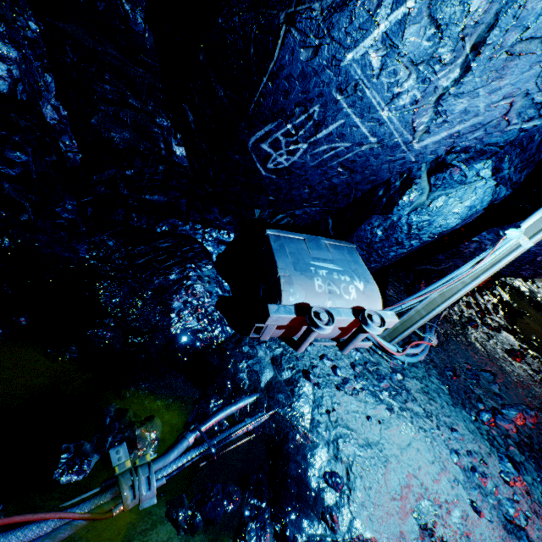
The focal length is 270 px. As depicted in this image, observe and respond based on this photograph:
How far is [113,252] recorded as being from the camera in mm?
2678

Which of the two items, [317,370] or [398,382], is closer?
[317,370]

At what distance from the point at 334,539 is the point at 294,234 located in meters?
2.81

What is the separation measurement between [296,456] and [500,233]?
351 centimetres

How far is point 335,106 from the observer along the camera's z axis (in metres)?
2.34

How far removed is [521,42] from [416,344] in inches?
140

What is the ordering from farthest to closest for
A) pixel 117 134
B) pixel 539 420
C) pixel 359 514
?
pixel 539 420 > pixel 117 134 > pixel 359 514

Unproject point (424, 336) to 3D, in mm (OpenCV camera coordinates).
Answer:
(2519, 1076, 4441)

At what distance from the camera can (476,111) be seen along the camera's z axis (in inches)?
91.5

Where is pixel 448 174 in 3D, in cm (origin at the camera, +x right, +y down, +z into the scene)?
(183, -100, 279)

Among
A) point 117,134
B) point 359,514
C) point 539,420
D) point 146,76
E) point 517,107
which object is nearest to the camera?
point 359,514

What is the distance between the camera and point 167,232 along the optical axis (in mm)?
3055

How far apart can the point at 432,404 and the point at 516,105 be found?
3.14m

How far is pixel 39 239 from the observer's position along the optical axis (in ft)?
7.82

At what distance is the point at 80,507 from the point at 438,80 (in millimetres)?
3716

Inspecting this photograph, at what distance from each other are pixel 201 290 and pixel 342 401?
1.83 metres

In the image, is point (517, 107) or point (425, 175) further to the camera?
point (425, 175)

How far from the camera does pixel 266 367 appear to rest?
2.72m

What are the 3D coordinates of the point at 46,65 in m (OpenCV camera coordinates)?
(-2.09, -1.91, 2.52)

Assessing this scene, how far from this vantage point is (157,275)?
2611 mm

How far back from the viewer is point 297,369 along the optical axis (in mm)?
2805

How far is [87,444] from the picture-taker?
1.76 m

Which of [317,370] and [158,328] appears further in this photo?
[317,370]
